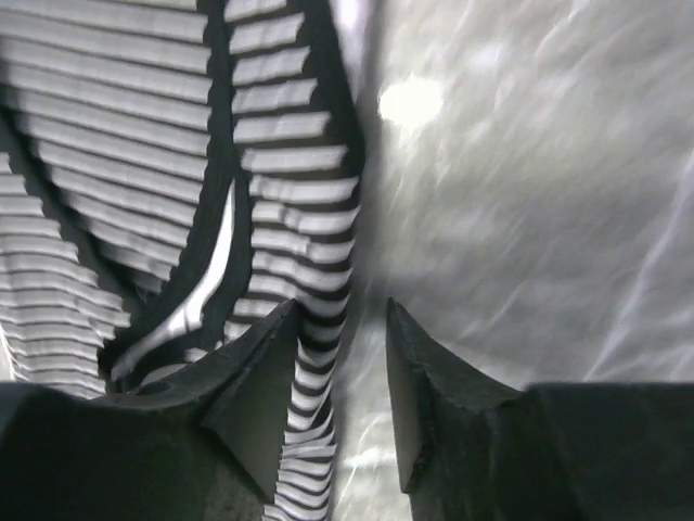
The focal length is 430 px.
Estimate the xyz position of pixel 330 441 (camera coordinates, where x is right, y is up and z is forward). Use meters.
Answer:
(-0.011, -0.076, 0.177)

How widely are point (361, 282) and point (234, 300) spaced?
0.048 meters

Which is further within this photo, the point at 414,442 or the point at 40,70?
the point at 40,70

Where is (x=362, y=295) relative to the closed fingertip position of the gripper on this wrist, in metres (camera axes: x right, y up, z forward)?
(0.008, 0.005, 0.005)

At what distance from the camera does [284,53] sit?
12.6 cm

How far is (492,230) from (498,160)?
0.070 ft

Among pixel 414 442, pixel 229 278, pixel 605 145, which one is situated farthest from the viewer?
pixel 229 278

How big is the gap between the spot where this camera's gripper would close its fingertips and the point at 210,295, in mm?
52

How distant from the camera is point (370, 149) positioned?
13.5 cm

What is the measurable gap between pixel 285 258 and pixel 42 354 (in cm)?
16.2

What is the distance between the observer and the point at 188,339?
0.171 meters

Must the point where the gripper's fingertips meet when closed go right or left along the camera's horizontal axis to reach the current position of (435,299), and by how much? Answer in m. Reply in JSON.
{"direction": "right", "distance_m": 0.032}

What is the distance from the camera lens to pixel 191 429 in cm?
5.6

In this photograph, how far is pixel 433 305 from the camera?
146 millimetres

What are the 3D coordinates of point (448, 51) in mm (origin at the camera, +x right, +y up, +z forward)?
(26, 58, 118)

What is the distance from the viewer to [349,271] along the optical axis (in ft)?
0.477

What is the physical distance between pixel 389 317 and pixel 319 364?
35 millimetres

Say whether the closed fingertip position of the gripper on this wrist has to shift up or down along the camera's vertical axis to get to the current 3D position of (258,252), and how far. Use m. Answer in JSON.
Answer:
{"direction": "up", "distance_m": 0.021}

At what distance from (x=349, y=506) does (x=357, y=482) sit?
0.65 inches

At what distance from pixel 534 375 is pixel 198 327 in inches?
4.91

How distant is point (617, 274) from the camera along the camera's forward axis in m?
0.122

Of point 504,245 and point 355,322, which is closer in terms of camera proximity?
point 504,245

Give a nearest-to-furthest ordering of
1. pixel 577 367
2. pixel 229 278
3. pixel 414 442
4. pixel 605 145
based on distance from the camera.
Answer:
1. pixel 414 442
2. pixel 605 145
3. pixel 577 367
4. pixel 229 278

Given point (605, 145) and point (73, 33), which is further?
point (73, 33)

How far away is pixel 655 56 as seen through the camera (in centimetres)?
10.3

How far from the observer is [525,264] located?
131 mm

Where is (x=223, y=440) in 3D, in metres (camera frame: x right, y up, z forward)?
(-0.021, -0.029, 0.068)
